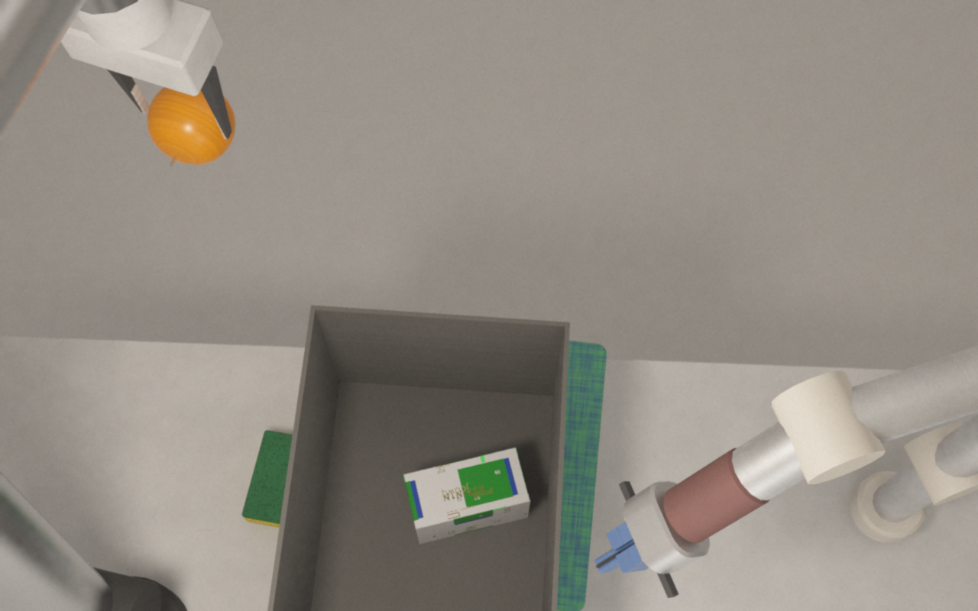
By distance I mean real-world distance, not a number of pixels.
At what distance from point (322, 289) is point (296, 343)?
0.115 metres

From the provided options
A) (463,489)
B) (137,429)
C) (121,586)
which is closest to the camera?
(121,586)

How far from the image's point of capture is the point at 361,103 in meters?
2.307

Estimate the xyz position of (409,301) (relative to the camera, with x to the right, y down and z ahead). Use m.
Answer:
(-0.149, -0.008, 2.138)

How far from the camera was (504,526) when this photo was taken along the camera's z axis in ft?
4.206

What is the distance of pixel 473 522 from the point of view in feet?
4.074

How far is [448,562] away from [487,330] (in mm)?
280

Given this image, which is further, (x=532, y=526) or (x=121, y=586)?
(x=532, y=526)

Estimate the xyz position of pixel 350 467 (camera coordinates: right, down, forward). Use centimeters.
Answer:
(-15.8, 18.4, 130.8)

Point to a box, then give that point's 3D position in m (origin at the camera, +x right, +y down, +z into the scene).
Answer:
(467,495), at (-0.022, 0.201, 1.216)

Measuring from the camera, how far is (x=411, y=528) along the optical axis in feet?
4.203

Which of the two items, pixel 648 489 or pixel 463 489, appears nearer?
pixel 648 489

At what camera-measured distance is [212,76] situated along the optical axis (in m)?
0.951

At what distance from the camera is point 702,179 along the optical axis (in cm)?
224.1

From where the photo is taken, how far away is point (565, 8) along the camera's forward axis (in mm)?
2401

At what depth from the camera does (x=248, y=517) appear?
1259 millimetres

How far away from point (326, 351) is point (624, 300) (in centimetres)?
100.1

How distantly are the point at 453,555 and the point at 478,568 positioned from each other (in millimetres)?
31
